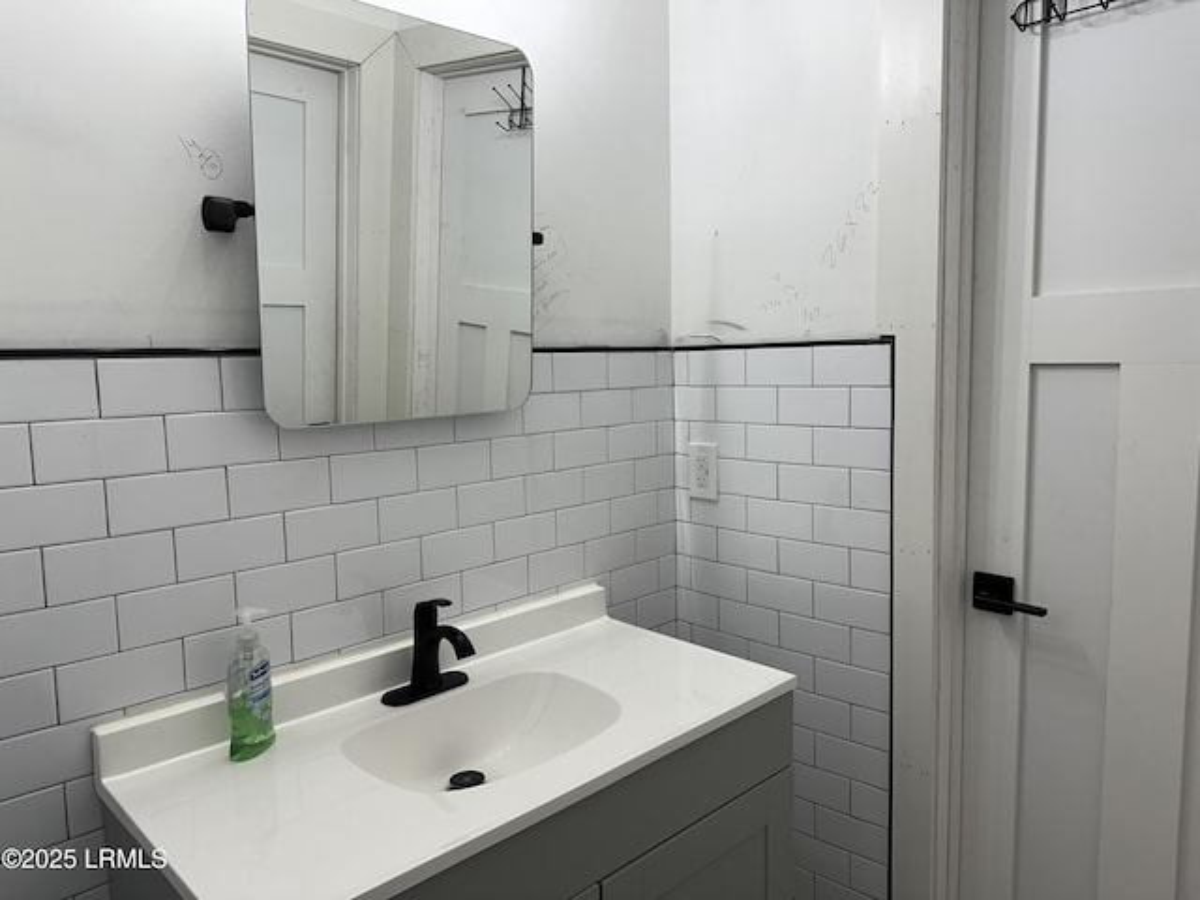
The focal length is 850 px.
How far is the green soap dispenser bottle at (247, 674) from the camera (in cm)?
122.2
